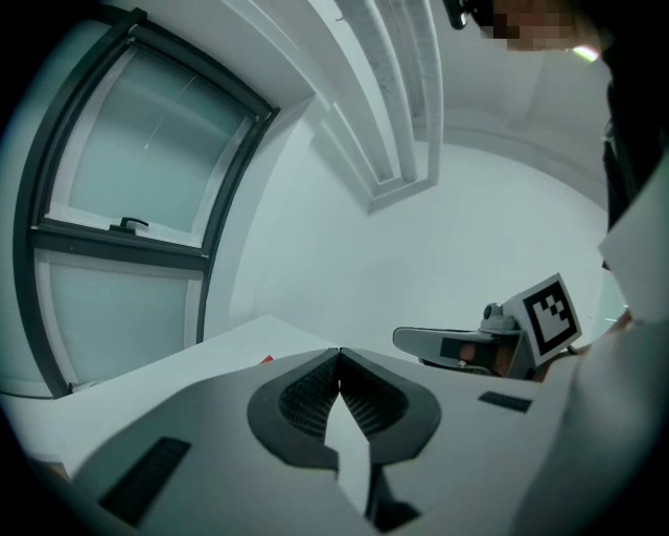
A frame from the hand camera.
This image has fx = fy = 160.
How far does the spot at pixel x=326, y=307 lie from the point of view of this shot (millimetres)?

About 1240 millimetres from the camera.

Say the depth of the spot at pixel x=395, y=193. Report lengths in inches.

I'd estimate 50.4 inches.

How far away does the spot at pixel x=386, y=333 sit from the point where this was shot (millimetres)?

The spot at pixel x=386, y=333 sits about 1198 millimetres away.

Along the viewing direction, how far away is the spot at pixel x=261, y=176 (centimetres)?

It's roughly 54.4 centimetres from the lens.

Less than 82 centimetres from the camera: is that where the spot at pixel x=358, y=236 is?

No

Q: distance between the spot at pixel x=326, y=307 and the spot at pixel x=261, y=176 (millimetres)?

It comes to 997 millimetres.

